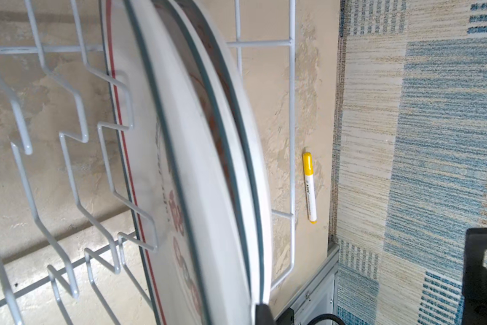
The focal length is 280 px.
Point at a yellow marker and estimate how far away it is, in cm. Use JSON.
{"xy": [306, 155], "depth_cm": 48.4}
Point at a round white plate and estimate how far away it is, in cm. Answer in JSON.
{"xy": [194, 261], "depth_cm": 5.8}
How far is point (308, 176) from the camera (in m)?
0.497
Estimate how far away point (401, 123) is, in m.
0.531
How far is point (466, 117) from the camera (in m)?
0.461
